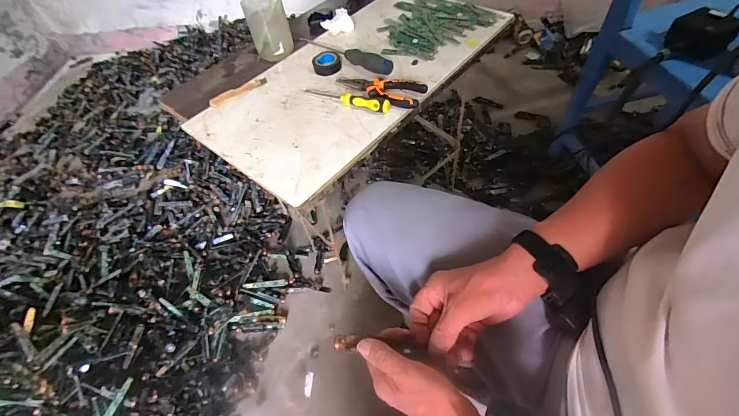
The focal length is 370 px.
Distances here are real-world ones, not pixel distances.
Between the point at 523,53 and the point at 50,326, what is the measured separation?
150.6 centimetres

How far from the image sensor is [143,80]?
1371mm

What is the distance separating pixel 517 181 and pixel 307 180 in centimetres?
69.8

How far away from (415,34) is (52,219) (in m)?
1.119

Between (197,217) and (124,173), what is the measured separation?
32.4cm

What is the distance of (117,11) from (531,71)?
5.184ft

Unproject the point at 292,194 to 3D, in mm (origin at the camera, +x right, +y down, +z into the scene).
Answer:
(-107, -19, 506)

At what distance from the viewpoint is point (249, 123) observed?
1.974ft

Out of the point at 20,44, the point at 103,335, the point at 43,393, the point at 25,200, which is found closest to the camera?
the point at 43,393

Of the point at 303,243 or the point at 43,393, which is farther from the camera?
the point at 303,243

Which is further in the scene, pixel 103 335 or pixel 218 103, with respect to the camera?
pixel 103 335

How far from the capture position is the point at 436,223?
449 mm

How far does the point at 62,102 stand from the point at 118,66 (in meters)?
0.239

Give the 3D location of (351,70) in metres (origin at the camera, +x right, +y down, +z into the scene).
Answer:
(-0.034, -0.250, 0.665)

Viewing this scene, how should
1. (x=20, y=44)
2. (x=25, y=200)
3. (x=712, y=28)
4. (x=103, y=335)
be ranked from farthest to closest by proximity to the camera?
(x=20, y=44), (x=25, y=200), (x=103, y=335), (x=712, y=28)

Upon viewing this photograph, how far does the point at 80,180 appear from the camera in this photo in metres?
1.147

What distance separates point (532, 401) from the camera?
0.371 m

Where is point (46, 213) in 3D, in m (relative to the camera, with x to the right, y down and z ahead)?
(-0.951, 0.016, 1.076)

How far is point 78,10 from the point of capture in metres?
1.421

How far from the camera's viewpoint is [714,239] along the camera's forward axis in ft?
0.764

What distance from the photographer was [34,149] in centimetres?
123.4

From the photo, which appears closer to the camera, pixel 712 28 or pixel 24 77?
pixel 712 28

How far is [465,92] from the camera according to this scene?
1.201 meters
